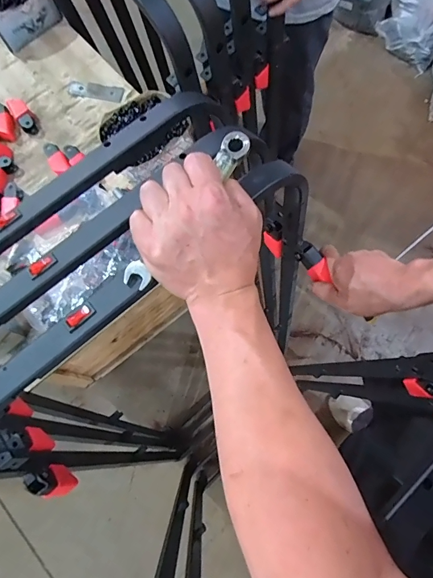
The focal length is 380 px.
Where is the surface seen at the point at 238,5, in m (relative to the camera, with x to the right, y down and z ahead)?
(0.033, -0.413, 0.558)

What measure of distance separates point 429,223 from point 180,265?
149.1 cm

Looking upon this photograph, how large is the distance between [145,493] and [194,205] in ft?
4.294

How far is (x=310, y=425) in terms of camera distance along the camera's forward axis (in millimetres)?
283

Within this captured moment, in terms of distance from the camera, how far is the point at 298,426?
0.272 metres

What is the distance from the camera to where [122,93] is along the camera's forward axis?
829 mm

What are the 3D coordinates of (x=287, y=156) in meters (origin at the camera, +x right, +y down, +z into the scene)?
(0.255, -0.478, 1.373)

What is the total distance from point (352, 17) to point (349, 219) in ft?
3.574

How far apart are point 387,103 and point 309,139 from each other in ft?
1.332

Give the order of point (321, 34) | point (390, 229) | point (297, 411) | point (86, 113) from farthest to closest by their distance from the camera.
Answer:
point (390, 229), point (321, 34), point (86, 113), point (297, 411)

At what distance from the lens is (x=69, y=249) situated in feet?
1.255

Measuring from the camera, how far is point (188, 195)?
0.328 meters

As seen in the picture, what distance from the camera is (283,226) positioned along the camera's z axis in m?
0.547

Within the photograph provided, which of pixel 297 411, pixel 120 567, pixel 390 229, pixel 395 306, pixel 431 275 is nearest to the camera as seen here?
pixel 297 411

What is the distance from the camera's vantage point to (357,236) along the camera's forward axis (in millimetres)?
1501

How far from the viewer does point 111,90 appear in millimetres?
832

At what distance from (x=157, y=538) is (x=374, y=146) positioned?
1.725m

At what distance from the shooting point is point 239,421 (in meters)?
0.286

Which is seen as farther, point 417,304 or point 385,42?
point 385,42

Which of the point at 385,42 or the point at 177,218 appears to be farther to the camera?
the point at 385,42

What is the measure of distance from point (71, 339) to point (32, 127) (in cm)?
63.7

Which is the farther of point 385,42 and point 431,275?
point 385,42

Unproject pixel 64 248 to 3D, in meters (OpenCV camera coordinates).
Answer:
(-0.151, -0.040, 0.383)
